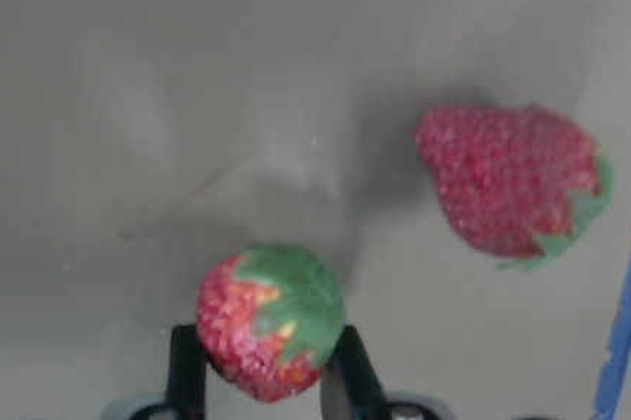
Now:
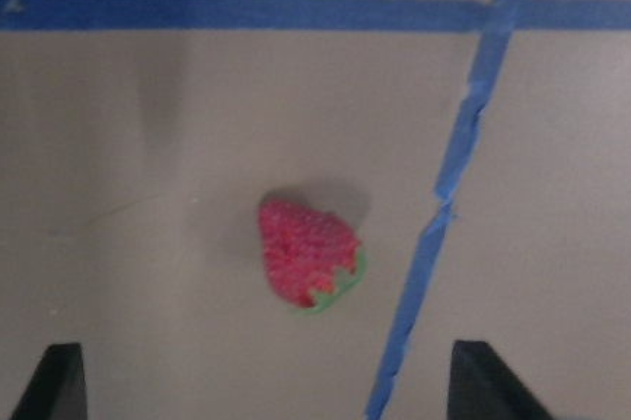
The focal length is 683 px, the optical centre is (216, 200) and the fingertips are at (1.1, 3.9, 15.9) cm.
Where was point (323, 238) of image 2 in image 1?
[539, 151]
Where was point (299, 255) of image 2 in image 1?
[504, 187]
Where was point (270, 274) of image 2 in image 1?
[460, 224]
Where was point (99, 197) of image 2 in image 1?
[176, 172]
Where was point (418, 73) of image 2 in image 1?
out of view
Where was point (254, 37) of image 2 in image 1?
out of view
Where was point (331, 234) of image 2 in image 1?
[549, 141]
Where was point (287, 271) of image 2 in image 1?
[489, 215]
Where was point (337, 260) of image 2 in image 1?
[570, 180]
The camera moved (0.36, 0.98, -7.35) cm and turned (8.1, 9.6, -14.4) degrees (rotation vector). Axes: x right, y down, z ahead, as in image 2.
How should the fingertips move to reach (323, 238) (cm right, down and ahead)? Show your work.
Match in image 1: (539, 151)
Lens distortion: small
With the camera's turn undone = (539, 151) rotated by (-8.1, -9.6, 14.4) degrees = (401, 311)
Disparity in x = 401 - 323 = 78 px
Pixels from centre = 401 - 216 = 185 px
Depth = (focal length * move right - pixels from centre * move ahead) / disparity = (683 * 0.36 - 185 * (-7.35)) / 78 = (245.88 - (-1359.75)) / 78 = 1605.63 / 78 = 20.6 cm
Right of the camera = (x - centre x) * depth / focal length = (323 - 216) * 20.6 / 683 = 3.2 cm
Down from the camera = (y - centre y) * depth / focal length = (238 - 200) * 20.6 / 683 = 1.1 cm
Offset = (right, down, depth) - fingertips = (3.2, 1.1, 20.6) - (1.1, 3.9, 15.9) = (2.1, -2.8, 4.7) cm
Between the fingers? no
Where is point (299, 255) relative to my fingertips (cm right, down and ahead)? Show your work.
Match in image 1: (504, 187)
Lens distortion: small
With the camera's turn undone = (504, 187) rotated by (-8.1, -9.6, 14.4) degrees = (364, 337)
Disparity in y = 337 - 255 = 82 px
Pixels from centre = 337 - 200 = 137 px
Depth = (focal length * move down - pixels from centre * move ahead) / disparity = (683 * 0.98 - 137 * (-7.35)) / 82 = (669.34 - (-1006.95)) / 82 = 1676.29 / 82 = 20.4 cm
Right of the camera = (x - centre x) * depth / focal length = (299 - 216) * 20.4 / 683 = 2.5 cm
Down from the camera = (y - centre y) * depth / focal length = (255 - 200) * 20.4 / 683 = 1.6 cm
Offset = (right, down, depth) - fingertips = (2.5, 1.6, 20.4) - (1.1, 3.9, 15.9) = (1.4, -2.3, 4.5) cm
Between the fingers? no
